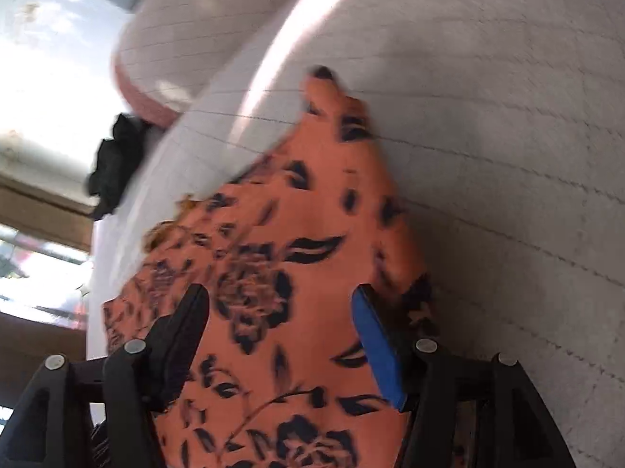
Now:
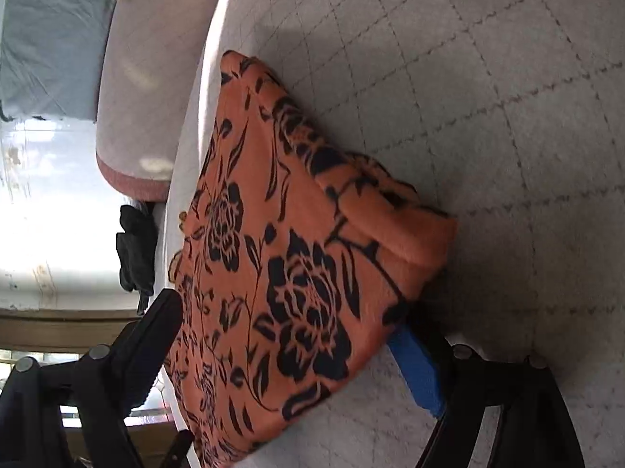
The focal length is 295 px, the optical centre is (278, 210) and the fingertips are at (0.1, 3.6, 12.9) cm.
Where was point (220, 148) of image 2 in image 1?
[276, 188]
